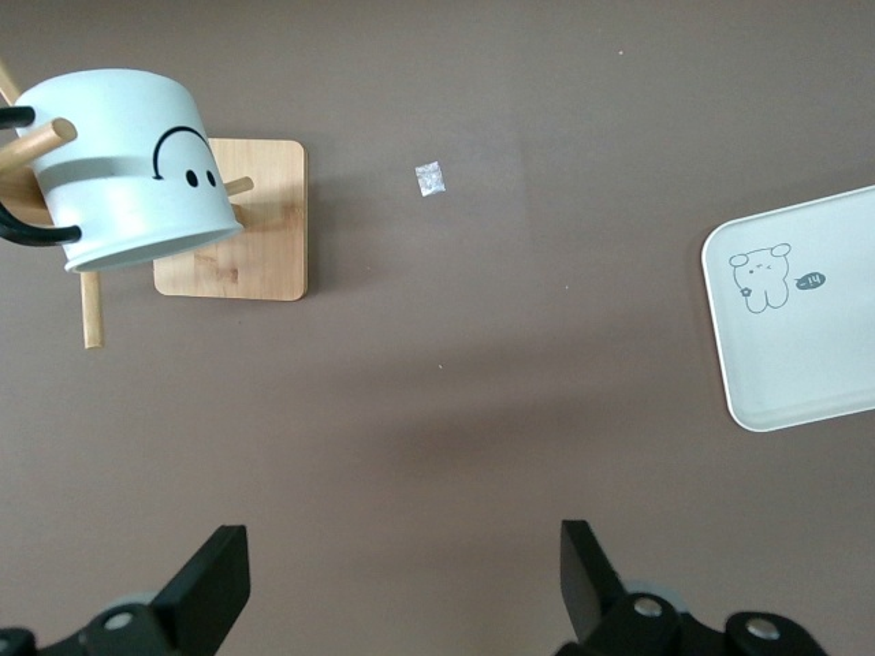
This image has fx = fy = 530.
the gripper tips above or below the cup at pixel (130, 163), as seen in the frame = below
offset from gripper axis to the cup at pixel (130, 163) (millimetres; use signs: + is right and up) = -143, 137
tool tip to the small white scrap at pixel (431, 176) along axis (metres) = 0.382
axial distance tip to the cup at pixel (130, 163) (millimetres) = 107
